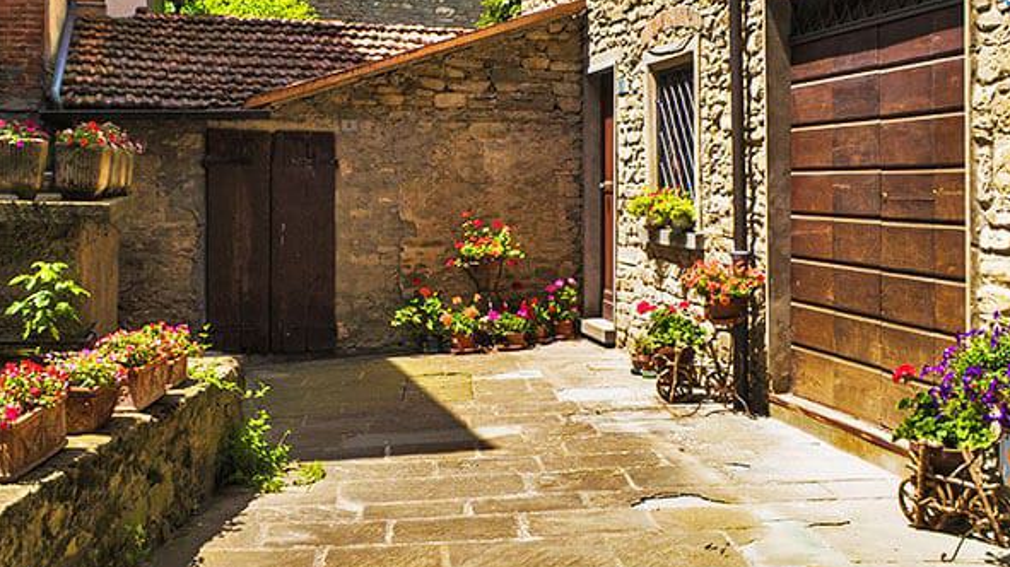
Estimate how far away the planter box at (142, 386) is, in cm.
455.9
